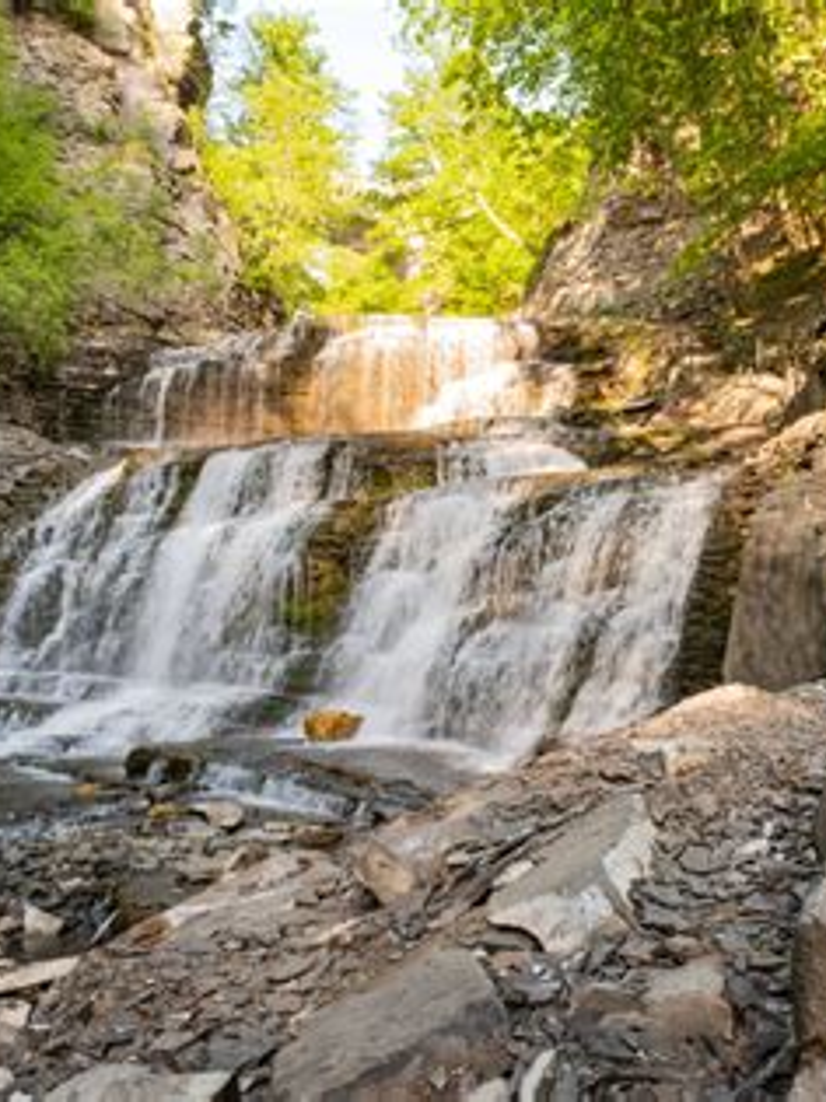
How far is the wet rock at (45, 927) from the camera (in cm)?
550.4
